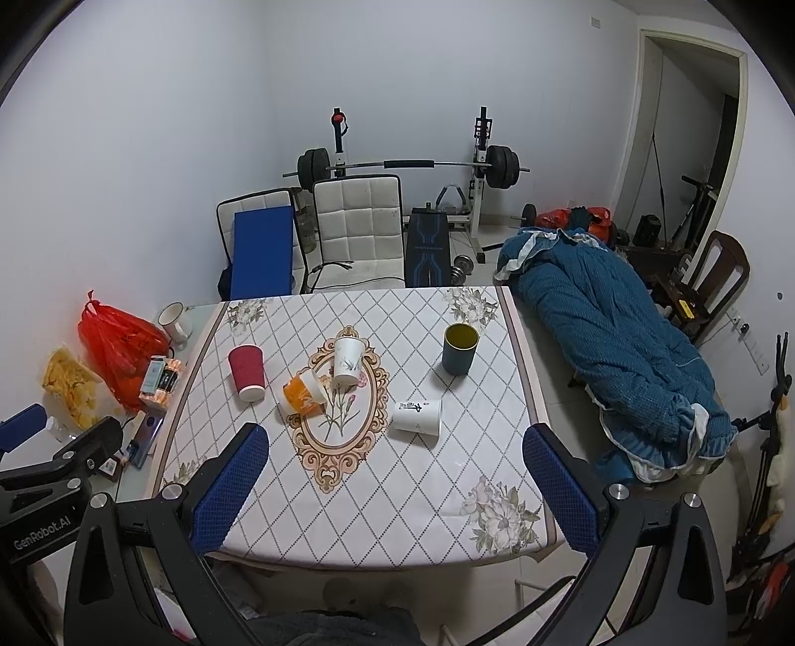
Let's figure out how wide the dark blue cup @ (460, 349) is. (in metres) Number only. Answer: 0.065
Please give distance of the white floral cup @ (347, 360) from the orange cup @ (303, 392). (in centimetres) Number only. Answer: 11.6
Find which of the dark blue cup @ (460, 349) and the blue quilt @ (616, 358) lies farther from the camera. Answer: blue quilt
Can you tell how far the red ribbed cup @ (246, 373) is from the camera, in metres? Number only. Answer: 0.606
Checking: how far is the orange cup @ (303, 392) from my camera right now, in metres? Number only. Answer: 0.571
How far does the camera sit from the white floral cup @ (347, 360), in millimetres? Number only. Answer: 631
